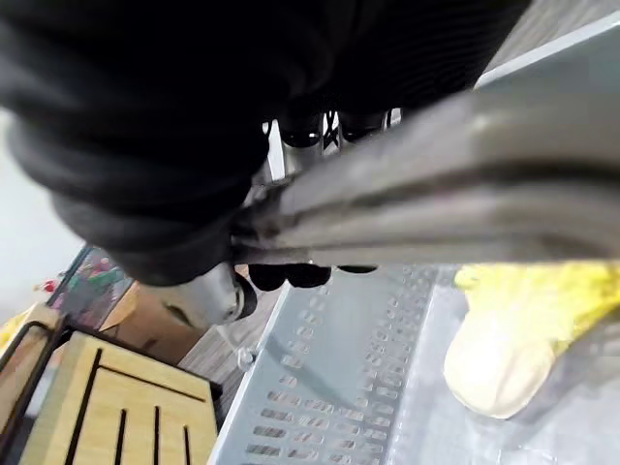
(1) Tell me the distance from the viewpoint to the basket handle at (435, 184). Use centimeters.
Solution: About 5.8 centimeters.
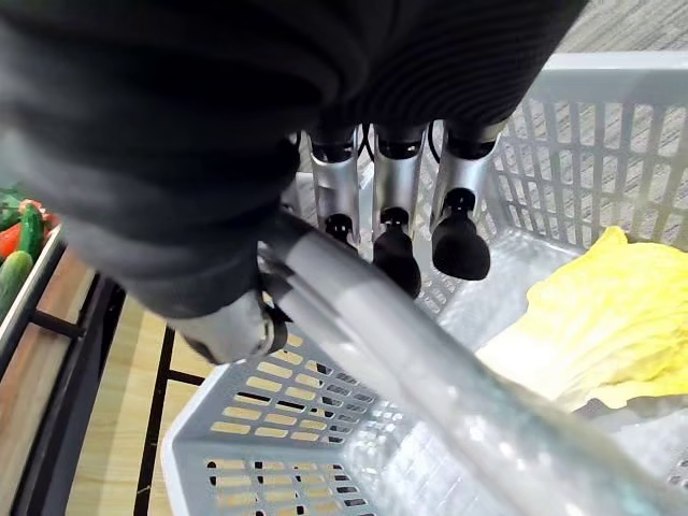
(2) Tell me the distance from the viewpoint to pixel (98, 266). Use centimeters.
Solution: About 6.8 centimeters.
